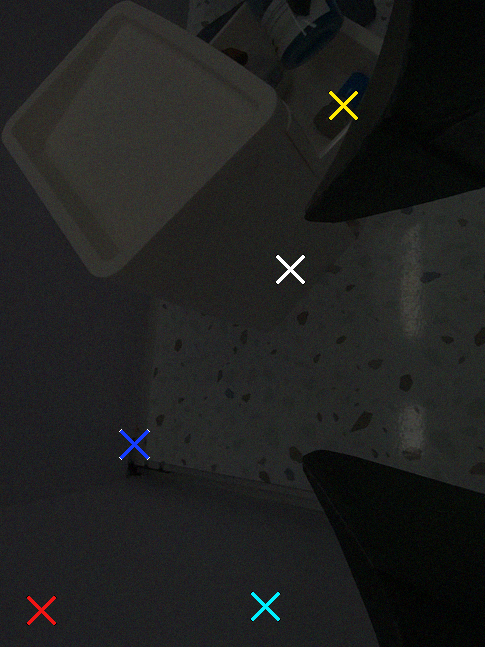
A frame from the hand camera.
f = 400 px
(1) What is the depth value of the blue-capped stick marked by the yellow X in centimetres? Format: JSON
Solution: {"result_cm": 41.5}
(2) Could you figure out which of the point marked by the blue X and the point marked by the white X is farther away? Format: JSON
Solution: {"result": "point marked by the blue X"}
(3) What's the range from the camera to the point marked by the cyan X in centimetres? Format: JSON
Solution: {"result_cm": 29.7}
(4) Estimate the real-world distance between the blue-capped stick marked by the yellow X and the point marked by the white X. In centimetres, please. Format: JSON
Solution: {"result_cm": 18.2}
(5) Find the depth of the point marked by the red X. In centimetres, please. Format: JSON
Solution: {"result_cm": 27.4}
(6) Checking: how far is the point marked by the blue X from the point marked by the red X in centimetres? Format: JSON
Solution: {"result_cm": 35.8}
